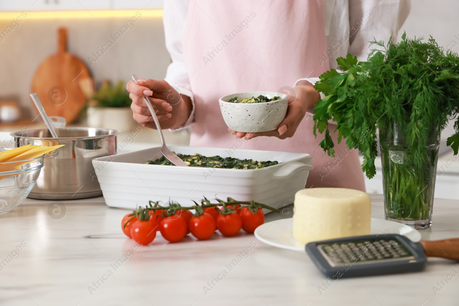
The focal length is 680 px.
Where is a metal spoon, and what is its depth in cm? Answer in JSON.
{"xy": [163, 146], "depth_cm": 116.8}
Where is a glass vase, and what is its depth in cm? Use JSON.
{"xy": [408, 176], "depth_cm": 90.8}
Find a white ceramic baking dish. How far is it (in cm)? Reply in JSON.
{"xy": [200, 181], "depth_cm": 100.5}
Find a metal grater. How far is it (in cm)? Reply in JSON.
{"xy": [367, 256], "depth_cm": 79.4}
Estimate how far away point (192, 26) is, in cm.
137.4
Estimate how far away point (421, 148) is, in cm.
88.8
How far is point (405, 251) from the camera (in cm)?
80.4
